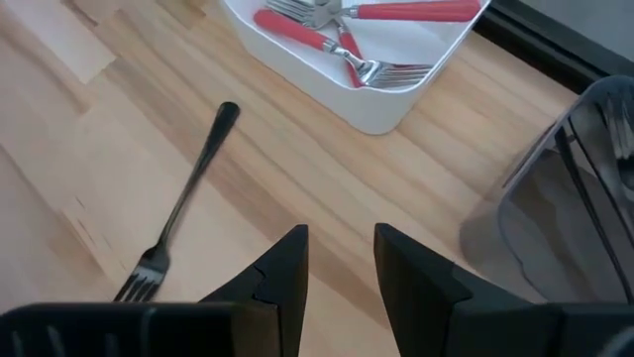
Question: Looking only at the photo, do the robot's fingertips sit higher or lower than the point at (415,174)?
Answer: lower

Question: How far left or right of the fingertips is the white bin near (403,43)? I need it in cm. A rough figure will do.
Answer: right: 7 cm

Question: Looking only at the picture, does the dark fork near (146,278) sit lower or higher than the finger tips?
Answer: lower

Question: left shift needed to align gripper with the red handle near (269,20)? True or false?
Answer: true

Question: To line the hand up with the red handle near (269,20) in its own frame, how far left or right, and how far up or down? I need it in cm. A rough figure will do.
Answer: left: 5 cm; up: 9 cm

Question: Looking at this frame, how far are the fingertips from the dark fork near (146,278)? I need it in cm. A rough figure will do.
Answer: 21 cm

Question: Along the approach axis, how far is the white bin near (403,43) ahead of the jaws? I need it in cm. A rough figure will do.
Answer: 23 cm

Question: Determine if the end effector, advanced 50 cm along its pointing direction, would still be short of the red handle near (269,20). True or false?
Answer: false

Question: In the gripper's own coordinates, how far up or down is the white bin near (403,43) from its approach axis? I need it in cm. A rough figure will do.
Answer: up: 7 cm

